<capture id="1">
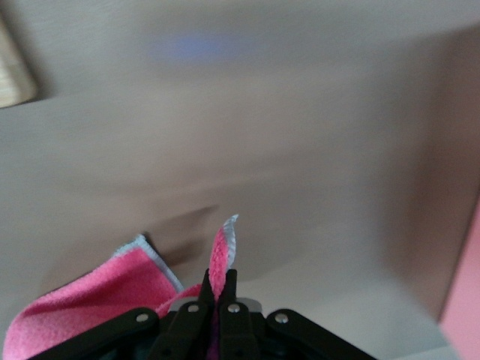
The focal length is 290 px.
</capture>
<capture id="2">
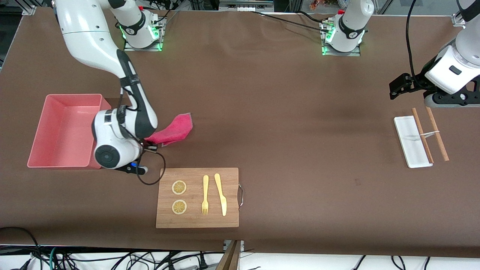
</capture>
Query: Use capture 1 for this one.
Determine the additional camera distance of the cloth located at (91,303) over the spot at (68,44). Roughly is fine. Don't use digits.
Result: Six centimetres
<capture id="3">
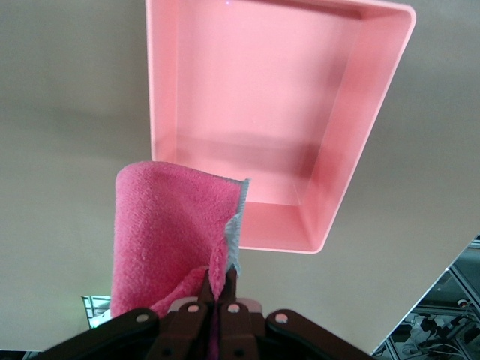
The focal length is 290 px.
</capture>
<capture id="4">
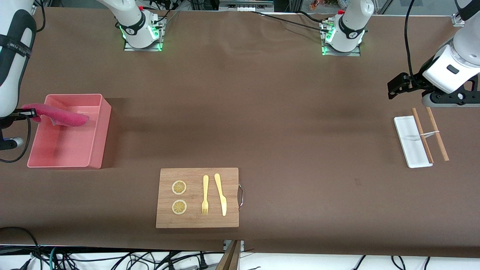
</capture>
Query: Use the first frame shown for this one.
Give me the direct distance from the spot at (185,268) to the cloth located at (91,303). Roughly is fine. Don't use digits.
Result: Seven centimetres
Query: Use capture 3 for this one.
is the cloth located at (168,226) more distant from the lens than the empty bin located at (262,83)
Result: No
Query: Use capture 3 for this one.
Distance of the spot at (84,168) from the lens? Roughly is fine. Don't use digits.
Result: Forty-five centimetres
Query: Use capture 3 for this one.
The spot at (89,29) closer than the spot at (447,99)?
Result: Yes
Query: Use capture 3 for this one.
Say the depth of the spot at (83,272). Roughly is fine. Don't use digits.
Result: Fifty-nine centimetres
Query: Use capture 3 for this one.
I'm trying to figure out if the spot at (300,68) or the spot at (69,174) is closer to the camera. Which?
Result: The spot at (300,68)
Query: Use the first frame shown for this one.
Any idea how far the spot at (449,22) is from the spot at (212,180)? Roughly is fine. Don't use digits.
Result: Sixteen centimetres
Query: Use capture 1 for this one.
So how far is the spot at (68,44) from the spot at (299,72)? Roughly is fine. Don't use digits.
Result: Eleven centimetres
